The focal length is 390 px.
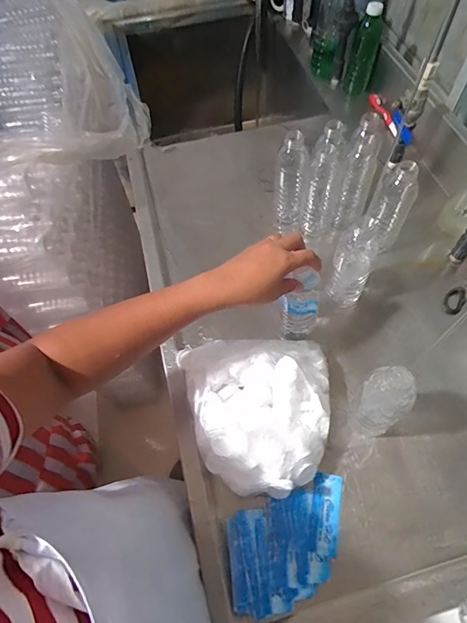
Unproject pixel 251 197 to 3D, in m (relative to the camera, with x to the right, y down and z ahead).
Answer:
(0.036, -0.235, 0.804)

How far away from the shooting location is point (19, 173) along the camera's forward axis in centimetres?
66.9

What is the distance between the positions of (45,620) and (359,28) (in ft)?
3.532

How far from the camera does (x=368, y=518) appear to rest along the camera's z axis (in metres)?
0.499

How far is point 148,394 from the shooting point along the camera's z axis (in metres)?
1.385

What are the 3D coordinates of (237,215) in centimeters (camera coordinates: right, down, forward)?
(0.7, -19.5, 79.7)

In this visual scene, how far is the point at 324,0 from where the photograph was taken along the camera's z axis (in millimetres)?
899

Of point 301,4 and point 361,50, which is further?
point 301,4

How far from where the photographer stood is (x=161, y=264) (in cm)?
73.7

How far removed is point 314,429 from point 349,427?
8.1cm

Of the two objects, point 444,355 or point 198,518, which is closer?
point 198,518

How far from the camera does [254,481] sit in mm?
477

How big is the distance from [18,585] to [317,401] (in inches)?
14.76

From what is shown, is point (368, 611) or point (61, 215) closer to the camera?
point (368, 611)

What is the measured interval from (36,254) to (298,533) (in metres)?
0.642

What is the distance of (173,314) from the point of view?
0.434 metres

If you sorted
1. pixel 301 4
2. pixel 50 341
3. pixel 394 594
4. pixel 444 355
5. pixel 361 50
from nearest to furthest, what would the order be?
pixel 50 341, pixel 394 594, pixel 444 355, pixel 361 50, pixel 301 4

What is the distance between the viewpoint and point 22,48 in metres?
0.917

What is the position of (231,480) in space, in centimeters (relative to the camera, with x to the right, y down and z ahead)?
(-0.3, 21.3, 49.5)

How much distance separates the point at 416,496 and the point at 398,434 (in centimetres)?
7.9

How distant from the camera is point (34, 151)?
63.6 cm

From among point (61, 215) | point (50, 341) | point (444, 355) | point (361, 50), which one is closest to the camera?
point (50, 341)

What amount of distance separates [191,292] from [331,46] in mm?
844
